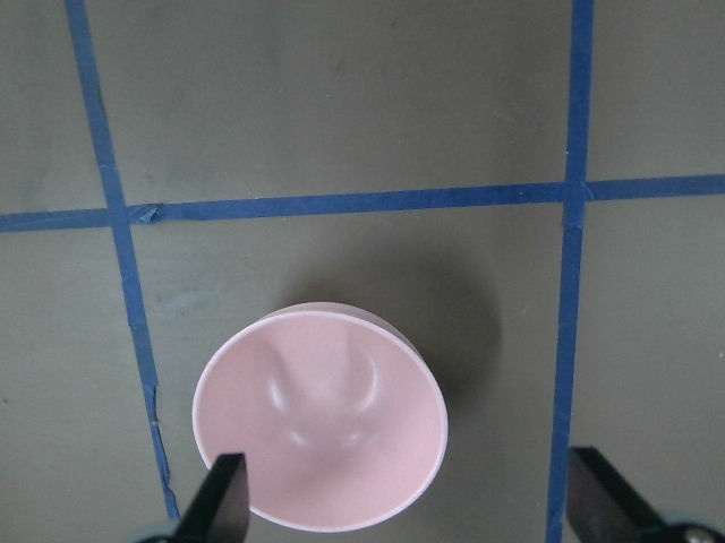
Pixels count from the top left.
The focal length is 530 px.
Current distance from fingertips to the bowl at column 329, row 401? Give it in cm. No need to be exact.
I estimate 14 cm.
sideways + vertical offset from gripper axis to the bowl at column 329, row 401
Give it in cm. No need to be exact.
Shift 3 cm to the left and 3 cm down.
